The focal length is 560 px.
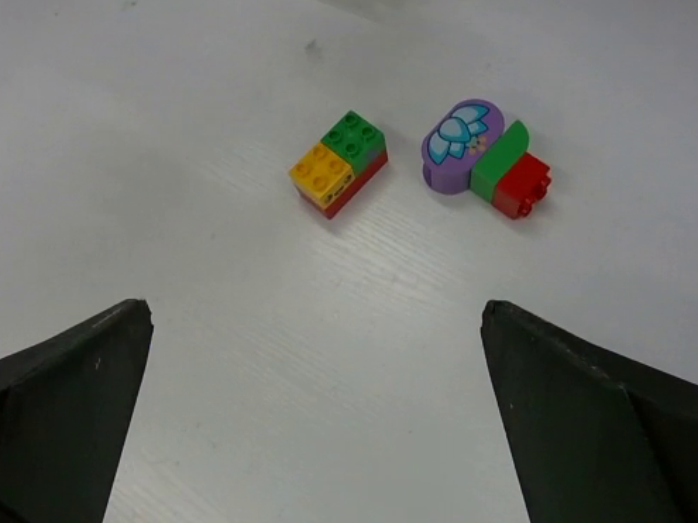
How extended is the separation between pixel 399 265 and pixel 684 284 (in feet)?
0.57

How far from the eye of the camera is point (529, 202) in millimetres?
354

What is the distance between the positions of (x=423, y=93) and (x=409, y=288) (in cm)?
15.3

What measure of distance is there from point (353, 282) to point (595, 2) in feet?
0.94

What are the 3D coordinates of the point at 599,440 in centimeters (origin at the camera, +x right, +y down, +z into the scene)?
(3.9, 2.8, 9.1)

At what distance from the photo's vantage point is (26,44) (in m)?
0.50

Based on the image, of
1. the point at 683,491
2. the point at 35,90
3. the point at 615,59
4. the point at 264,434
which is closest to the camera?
the point at 683,491

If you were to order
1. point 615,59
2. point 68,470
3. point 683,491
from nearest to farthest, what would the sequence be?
point 683,491 < point 68,470 < point 615,59

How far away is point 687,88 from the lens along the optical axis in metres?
0.39

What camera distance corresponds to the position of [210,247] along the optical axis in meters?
0.41

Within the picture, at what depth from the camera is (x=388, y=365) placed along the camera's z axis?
36.1cm

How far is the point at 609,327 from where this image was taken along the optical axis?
34.9 cm

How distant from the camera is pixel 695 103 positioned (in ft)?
1.27

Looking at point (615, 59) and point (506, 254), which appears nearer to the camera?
point (506, 254)

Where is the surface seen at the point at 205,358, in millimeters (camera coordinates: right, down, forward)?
(-99, 67, 380)

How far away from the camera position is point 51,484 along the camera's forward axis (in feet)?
0.31

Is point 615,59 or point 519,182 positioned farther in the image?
point 615,59

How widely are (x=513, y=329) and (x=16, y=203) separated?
1.486 feet

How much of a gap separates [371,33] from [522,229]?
7.96 inches

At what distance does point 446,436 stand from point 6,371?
29.0 cm

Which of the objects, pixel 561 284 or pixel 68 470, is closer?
pixel 68 470

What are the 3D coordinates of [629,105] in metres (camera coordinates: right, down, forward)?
(0.196, -0.109, 0.393)

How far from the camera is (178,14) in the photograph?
48.4 cm
